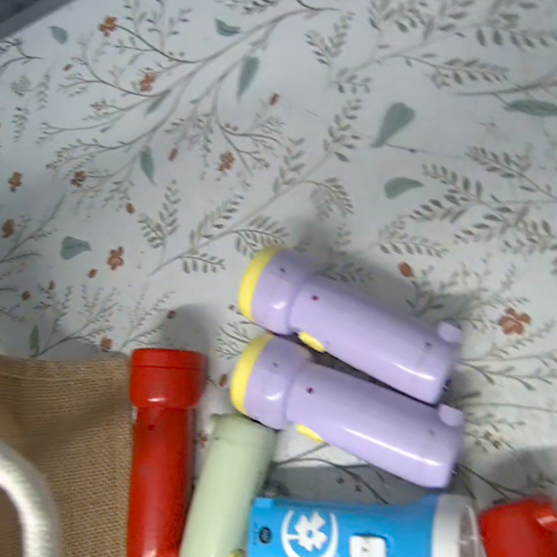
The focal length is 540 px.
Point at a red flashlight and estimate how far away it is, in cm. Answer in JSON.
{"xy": [166, 373], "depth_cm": 32.1}
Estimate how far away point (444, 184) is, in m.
0.313
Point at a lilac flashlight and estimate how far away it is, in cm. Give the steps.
Location: (295, 302)
Edges: (245, 274), (451, 369)
Size in pixels = √((451 - 245)² + (369 - 274)²) = 227 px
Real size ≈ 11.9 cm
Distance from the camera = focal length · real size / size in pixels = 540 · 11.9 / 227 = 28.3 cm
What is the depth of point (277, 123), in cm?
36.8
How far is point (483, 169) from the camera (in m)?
0.305
